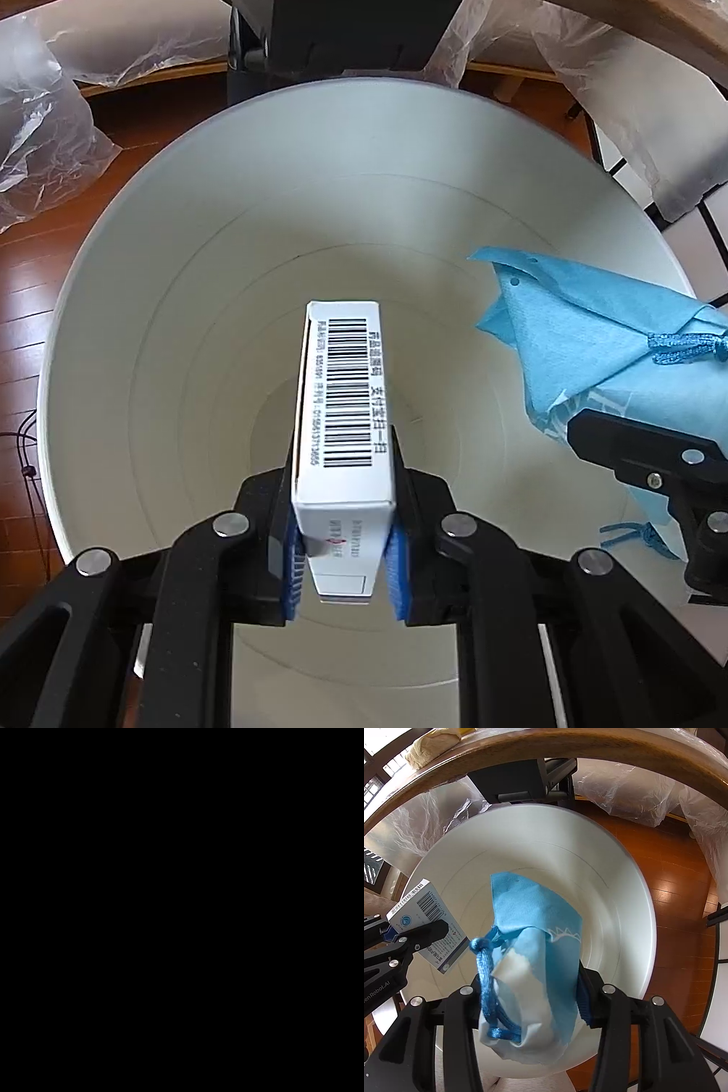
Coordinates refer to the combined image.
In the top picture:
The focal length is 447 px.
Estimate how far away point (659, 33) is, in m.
0.086
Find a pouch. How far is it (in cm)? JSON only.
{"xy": [622, 357], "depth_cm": 11.6}
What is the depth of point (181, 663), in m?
0.043
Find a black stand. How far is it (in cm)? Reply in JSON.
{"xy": [338, 23], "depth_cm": 14.3}
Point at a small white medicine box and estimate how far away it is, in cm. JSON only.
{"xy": [342, 413], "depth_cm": 8.0}
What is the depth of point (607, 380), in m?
0.119
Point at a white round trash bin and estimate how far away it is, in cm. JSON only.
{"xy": [173, 327], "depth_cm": 18.3}
